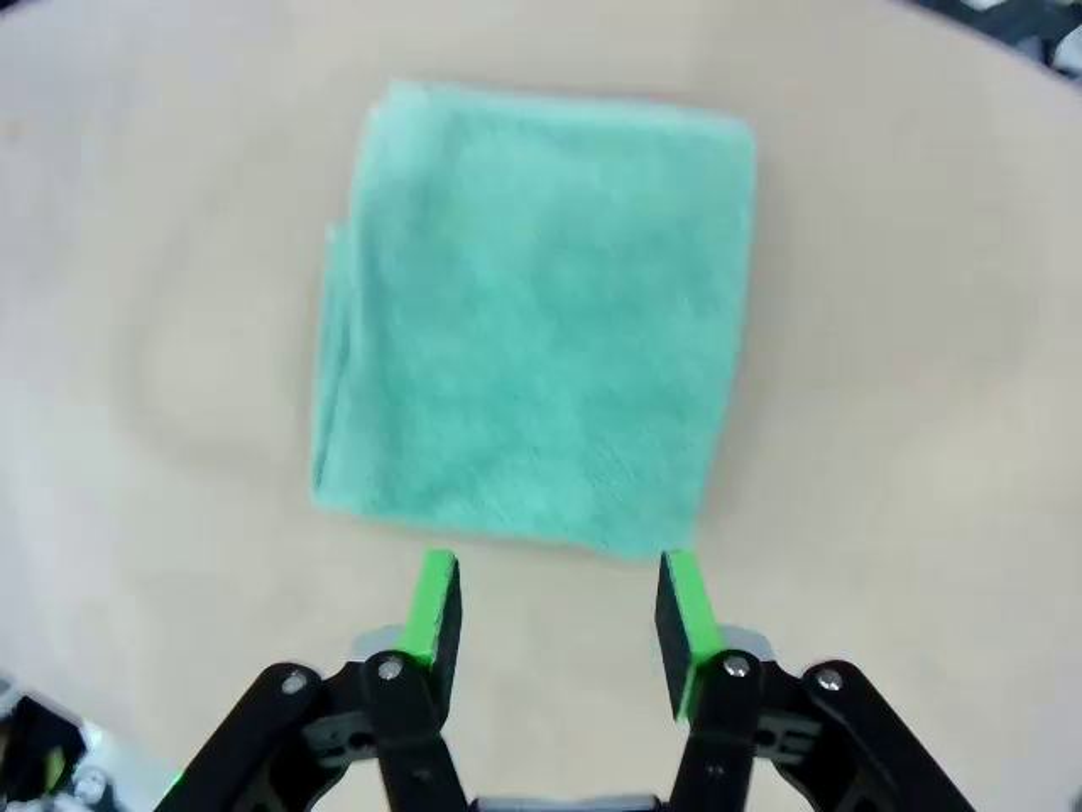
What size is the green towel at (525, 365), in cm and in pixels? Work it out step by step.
True span ≈ 19.0 cm
Edges: (504, 533), (559, 100)
Span in the image = √((559 − 504)² + (533 − 100)²) = 436 px
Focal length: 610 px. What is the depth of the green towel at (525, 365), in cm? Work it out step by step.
Depth = focal length × true span ÷ span in the image = 610 × 19.0 ÷ 436 = 26.6 cm
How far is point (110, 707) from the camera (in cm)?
38.3
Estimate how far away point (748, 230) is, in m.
0.238
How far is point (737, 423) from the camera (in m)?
0.271
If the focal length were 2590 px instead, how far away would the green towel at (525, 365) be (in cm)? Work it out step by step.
Depth = focal length × true span ÷ span in the image = 2590 × 19.0 ÷ 436 = 112.9 cm
